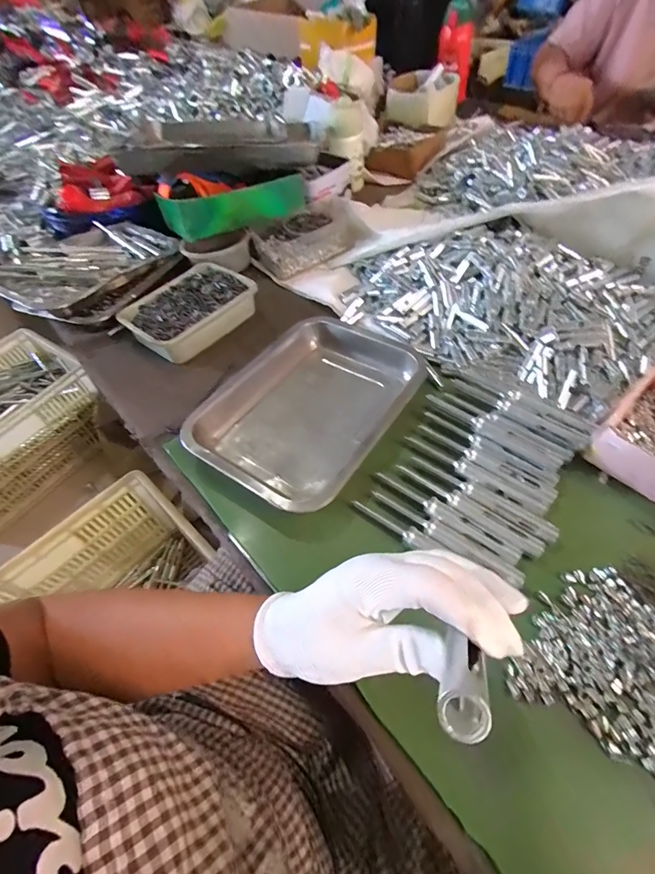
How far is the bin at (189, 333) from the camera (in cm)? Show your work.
Edge pixels: (144, 346), (247, 277)
Real size ≈ 18.5 cm
Size in the image = √((247 - 144)² + (346 - 277)²) = 124 px
Focal length ≈ 400 px
Distance from the camera = focal length × real size / size in the image = 400 × 18.5 / 124 = 59.7 cm
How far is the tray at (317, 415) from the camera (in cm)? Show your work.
Edge pixels: (367, 331), (246, 488)
Real size ≈ 23.4 cm
Size in the image = √((367 - 246)² + (488 - 331)²) = 198 px
Distance from the camera = focal length × real size / size in the image = 400 × 23.4 / 198 = 47.3 cm
